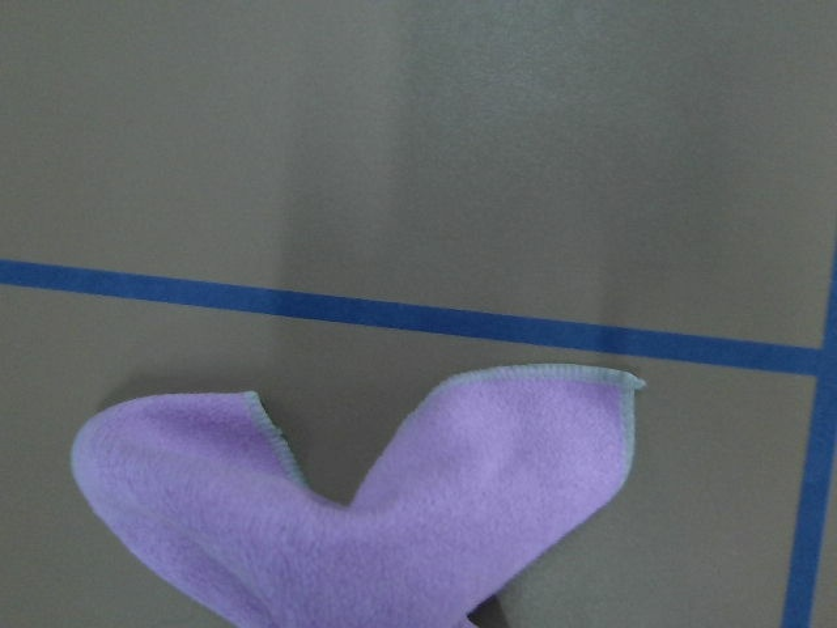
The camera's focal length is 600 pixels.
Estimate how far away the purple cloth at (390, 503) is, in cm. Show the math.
Actual size ≈ 18.3 cm
Endpoints: (110, 527), (619, 485)
Size in the image = √((619 - 110)² + (527 - 485)²) = 511 px
Distance = focal length × actual size / size in the image = 600 × 18.3 / 511 = 21.5 cm
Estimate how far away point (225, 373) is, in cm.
23.9
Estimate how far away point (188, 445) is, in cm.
21.3
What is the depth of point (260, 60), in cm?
23.2
